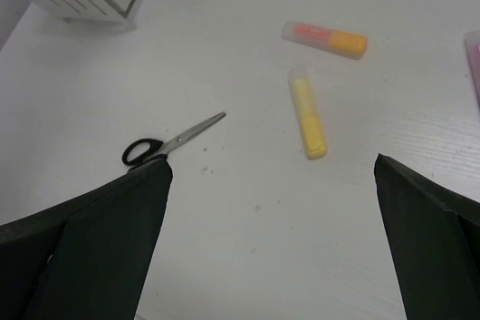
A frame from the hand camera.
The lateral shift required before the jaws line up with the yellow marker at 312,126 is 0.038 metres right.
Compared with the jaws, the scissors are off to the left.
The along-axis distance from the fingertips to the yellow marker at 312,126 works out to 0.179 metres.
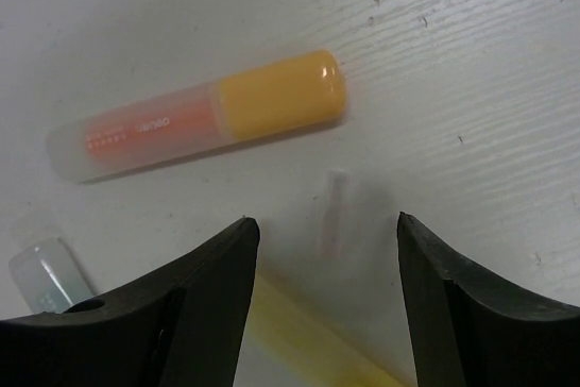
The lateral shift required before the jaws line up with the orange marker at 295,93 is 0.010 metres left.
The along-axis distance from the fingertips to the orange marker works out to 0.029 metres.
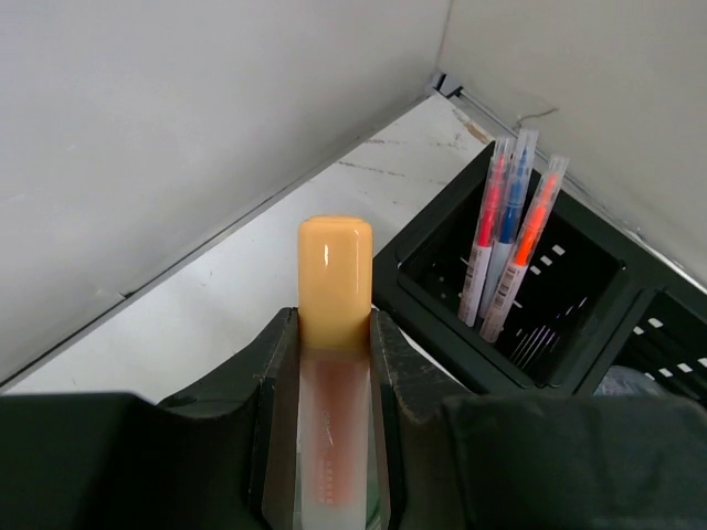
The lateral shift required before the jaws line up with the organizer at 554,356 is 0.090 metres right.
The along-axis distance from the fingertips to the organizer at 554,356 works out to 0.005 metres.
